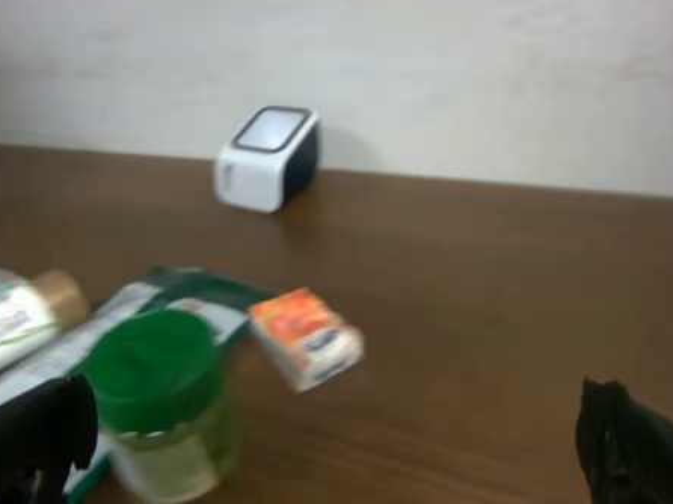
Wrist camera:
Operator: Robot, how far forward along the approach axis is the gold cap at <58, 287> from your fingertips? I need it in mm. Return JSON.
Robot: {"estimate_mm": 245}
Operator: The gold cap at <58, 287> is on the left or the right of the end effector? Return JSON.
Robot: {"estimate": "left"}
